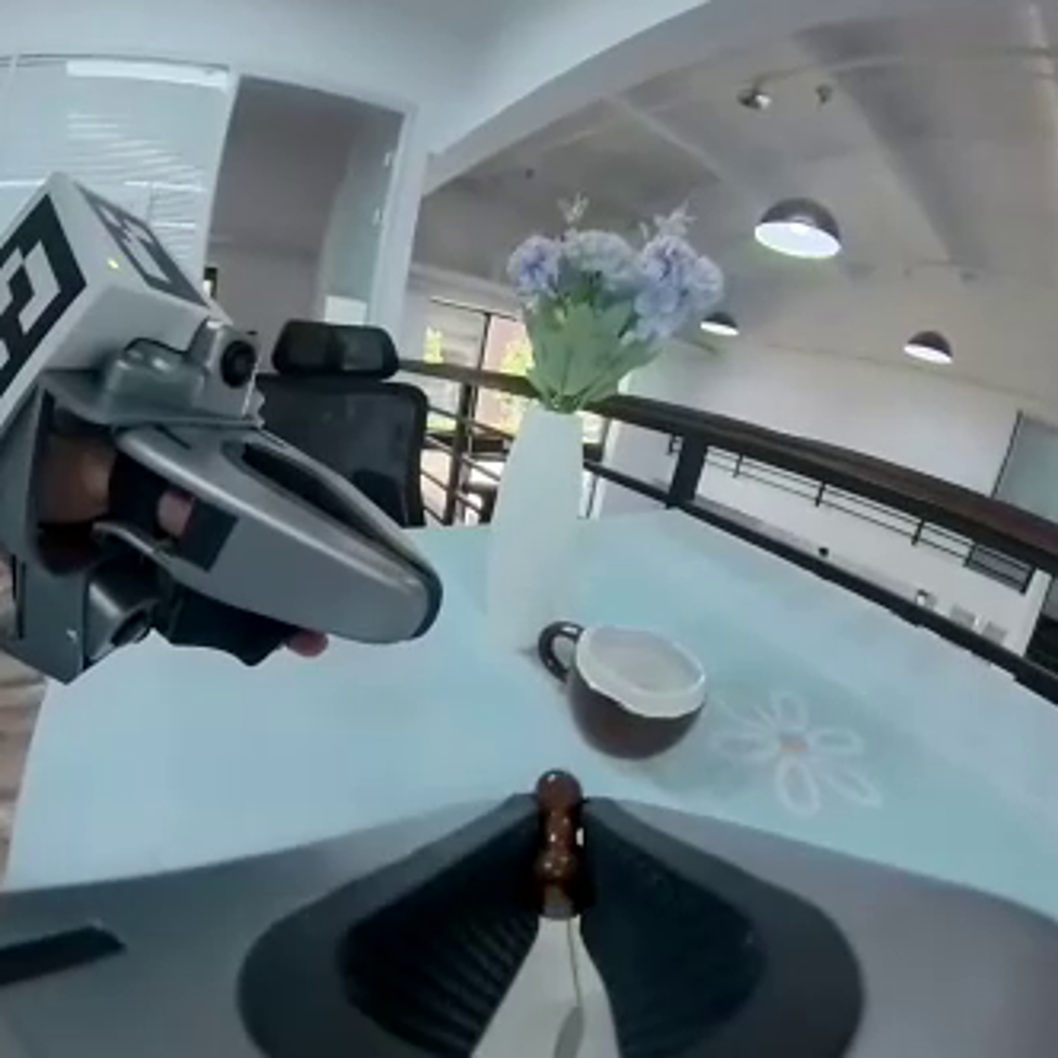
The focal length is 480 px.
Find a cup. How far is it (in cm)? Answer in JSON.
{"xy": [632, 686], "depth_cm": 31.1}
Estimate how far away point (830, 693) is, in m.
0.458
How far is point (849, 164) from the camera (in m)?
2.693
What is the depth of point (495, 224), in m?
4.372
